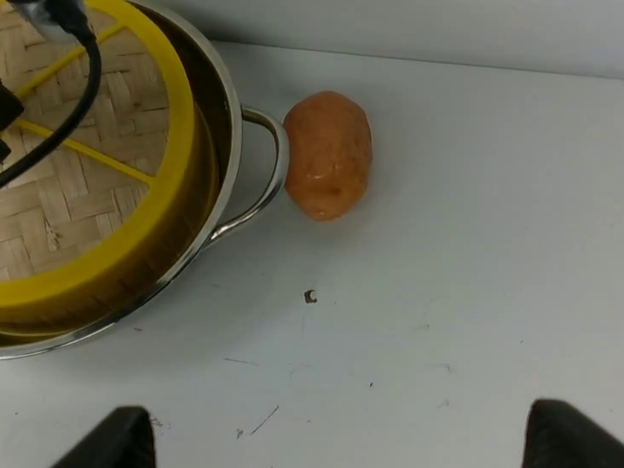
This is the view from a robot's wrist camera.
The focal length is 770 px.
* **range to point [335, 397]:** 48 cm.
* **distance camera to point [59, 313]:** 45 cm.
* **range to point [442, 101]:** 57 cm.
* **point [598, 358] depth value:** 48 cm.
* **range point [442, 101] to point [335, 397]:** 23 cm.
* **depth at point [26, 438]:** 49 cm.
